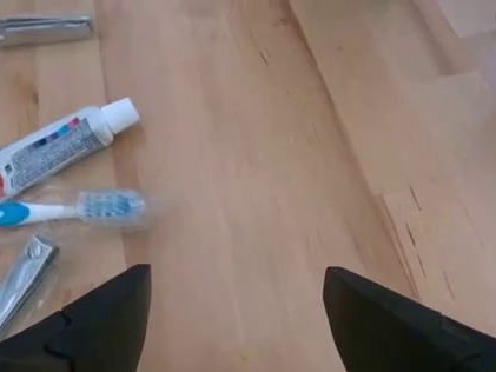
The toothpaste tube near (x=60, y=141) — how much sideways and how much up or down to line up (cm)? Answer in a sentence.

Lining up the fingers on the toothpaste tube near (x=60, y=141) means moving them 9.7 cm left and 1.7 cm up.

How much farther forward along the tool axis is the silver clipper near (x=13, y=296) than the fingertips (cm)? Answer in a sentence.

Depth-wise, along the approach, the silver clipper near (x=13, y=296) lies in front of the fingers by 7.1 cm.

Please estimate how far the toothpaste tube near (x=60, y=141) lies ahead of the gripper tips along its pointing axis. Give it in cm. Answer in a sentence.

Moving straight along its axis, the tool tip reaches the level of the toothpaste tube near (x=60, y=141) after 12.7 cm.

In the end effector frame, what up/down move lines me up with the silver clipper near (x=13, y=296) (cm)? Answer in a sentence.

According to the wrist camera, the silver clipper near (x=13, y=296) sits relative to the claw's center line at 5.2 cm down.

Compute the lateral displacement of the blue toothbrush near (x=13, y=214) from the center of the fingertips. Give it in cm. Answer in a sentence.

The horizontal offset in the image from the tool tip to the blue toothbrush near (x=13, y=214) is 11.9 cm left.

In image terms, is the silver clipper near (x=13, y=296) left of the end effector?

yep

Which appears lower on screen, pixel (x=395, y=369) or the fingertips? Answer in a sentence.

Pixel (x=395, y=369) is lower in the picture.

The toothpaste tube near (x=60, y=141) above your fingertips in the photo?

Yep.

